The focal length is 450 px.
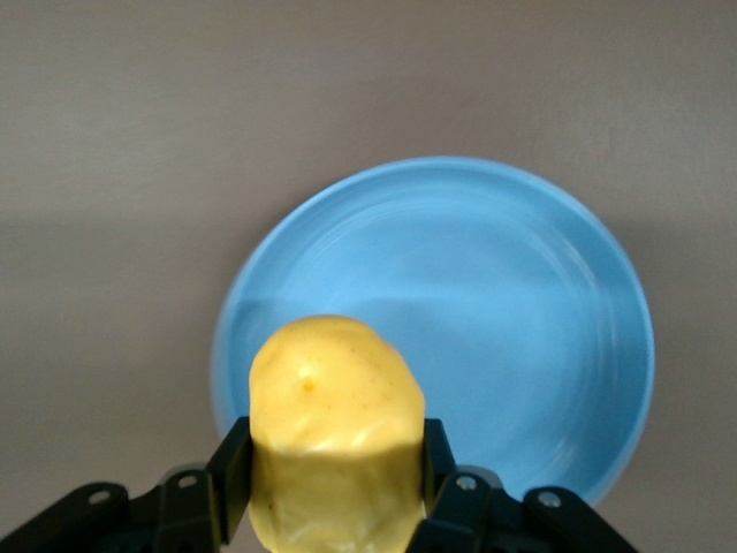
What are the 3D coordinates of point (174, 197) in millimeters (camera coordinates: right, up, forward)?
(-96, 39, 216)

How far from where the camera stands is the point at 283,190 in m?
0.215

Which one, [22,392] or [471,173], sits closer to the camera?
[471,173]

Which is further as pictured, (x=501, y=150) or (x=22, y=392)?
(x=22, y=392)

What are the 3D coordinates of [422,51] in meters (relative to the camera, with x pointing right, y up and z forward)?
(0.023, 0.105, 0.204)

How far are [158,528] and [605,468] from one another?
21.3 centimetres

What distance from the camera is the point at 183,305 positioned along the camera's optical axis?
8.93 inches

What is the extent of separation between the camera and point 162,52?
0.204 meters

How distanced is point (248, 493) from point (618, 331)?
0.592 feet

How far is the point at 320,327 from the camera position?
0.143 metres

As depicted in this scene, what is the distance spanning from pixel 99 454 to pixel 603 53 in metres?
0.329

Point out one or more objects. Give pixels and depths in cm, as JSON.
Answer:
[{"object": "plate", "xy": [542, 346], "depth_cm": 22.4}, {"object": "potato", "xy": [336, 432], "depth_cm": 12.7}]

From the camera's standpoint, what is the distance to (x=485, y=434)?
23.4 cm

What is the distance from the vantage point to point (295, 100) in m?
0.208

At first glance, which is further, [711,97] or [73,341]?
[73,341]

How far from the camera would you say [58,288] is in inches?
8.85

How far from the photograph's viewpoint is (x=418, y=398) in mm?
142

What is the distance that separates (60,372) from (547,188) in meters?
0.262
